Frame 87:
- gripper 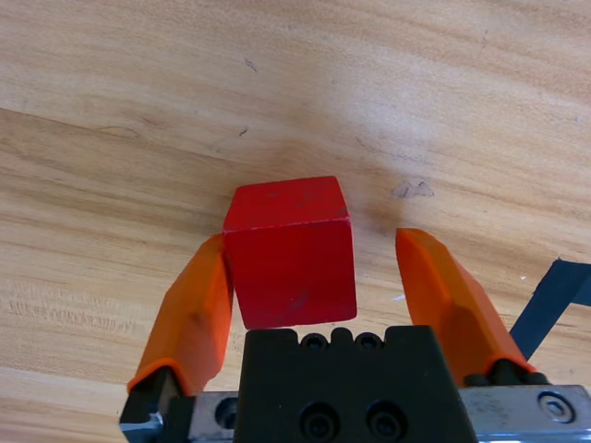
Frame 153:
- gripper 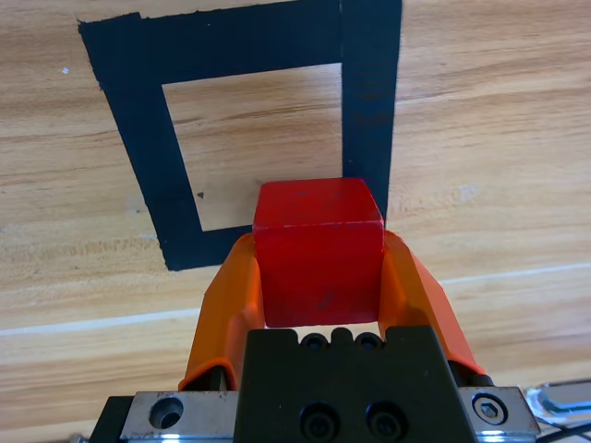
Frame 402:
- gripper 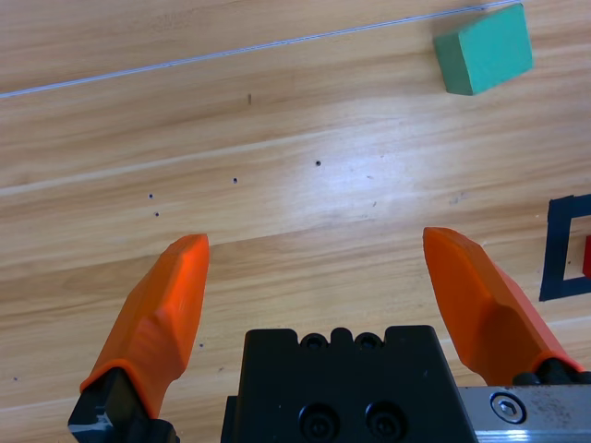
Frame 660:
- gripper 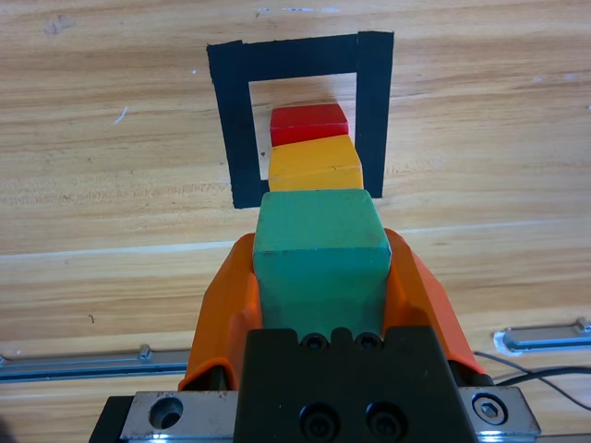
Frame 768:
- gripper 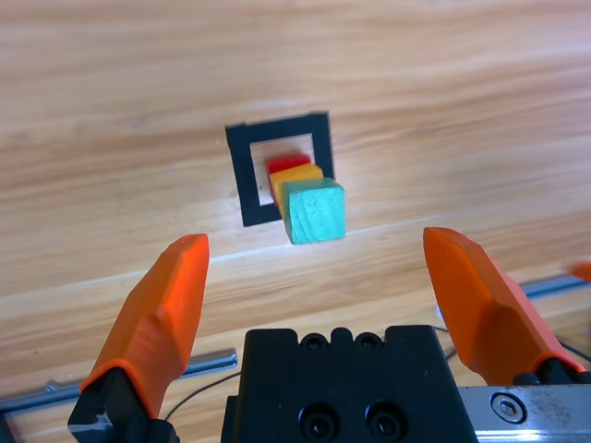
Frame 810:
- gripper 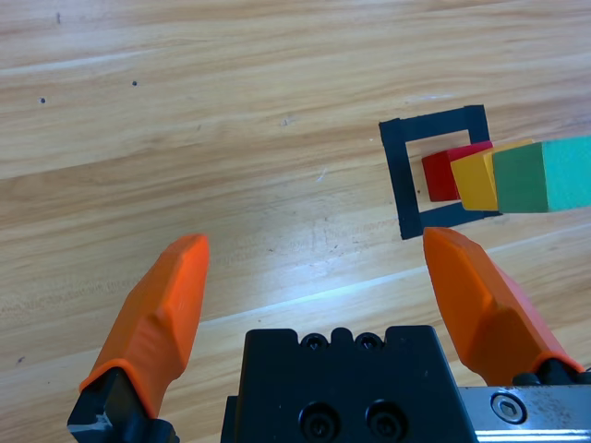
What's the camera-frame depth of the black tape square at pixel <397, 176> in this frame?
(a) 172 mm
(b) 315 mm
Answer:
(b)
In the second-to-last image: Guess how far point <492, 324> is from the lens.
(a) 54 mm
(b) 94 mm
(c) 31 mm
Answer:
(b)
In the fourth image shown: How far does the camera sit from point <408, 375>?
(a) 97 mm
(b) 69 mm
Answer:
(b)
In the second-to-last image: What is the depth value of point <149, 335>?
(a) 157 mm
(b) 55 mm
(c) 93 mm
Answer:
(c)
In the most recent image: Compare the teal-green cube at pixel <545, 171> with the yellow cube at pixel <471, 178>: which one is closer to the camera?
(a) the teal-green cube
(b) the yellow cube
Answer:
(a)
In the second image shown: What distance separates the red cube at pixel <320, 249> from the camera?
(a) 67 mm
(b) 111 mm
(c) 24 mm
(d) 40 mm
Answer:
(b)
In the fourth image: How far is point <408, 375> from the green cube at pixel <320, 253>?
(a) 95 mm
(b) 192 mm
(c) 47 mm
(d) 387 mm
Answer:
(c)
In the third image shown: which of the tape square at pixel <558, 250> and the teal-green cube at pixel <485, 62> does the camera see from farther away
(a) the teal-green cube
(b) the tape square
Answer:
(b)
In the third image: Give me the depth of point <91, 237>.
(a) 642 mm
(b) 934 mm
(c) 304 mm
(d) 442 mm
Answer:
(c)
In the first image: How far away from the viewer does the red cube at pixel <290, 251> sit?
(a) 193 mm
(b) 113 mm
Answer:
(b)
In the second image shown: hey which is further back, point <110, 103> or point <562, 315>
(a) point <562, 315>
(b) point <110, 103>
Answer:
(a)
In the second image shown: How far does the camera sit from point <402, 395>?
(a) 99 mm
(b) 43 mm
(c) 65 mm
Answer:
(c)
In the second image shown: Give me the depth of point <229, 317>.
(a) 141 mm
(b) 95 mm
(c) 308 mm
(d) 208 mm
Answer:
(b)
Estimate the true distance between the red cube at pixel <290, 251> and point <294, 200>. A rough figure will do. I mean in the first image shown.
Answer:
21 mm.
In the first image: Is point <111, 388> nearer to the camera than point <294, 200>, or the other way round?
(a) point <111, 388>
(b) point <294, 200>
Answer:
(b)
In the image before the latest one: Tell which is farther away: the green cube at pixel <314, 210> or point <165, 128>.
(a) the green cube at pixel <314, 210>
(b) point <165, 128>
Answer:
(b)
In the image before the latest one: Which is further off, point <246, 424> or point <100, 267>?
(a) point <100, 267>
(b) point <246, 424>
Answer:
(a)
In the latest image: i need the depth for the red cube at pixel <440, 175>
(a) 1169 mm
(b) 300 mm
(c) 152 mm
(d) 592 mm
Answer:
(b)
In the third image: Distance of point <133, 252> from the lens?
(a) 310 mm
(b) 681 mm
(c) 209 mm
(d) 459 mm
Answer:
(a)
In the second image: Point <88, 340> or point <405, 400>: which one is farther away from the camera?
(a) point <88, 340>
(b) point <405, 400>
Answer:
(a)
